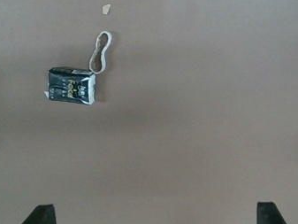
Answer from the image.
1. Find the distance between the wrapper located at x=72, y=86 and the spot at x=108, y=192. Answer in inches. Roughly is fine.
About 8 in
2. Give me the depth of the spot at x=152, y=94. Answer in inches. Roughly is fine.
About 23 in
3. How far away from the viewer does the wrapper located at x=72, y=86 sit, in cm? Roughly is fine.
About 57 cm
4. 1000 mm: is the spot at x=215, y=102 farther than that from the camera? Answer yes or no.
No
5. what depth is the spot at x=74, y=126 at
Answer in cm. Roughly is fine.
About 63 cm
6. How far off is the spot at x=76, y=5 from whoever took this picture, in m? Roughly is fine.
About 0.57 m
